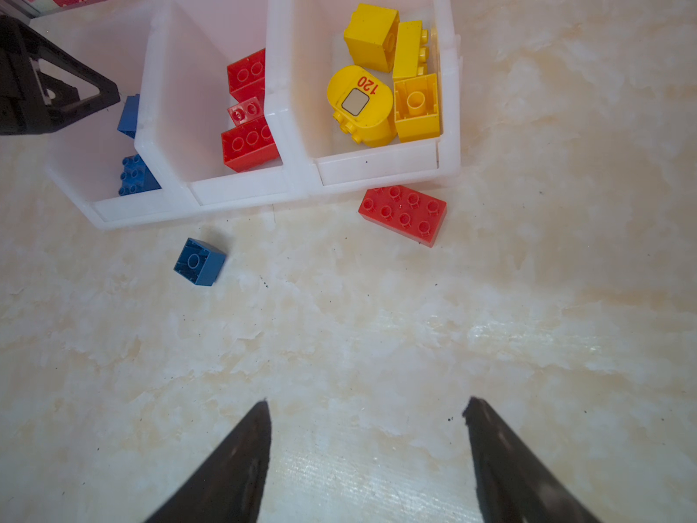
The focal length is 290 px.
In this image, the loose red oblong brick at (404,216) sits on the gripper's right.
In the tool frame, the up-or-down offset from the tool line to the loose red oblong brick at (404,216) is 0.4 inches up.
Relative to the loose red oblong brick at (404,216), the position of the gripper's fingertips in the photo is lower.
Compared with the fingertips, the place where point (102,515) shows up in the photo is lower.
